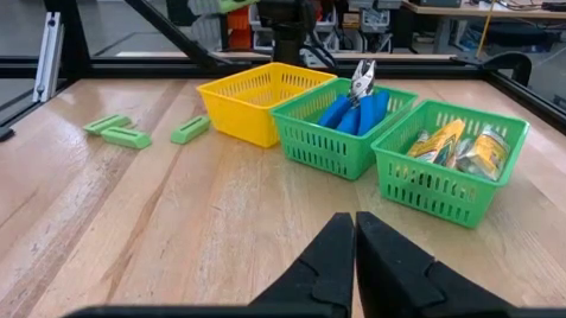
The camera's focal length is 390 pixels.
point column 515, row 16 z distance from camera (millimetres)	2035
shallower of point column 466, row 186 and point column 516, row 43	point column 466, row 186
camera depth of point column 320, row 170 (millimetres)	410
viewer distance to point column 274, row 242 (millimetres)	311
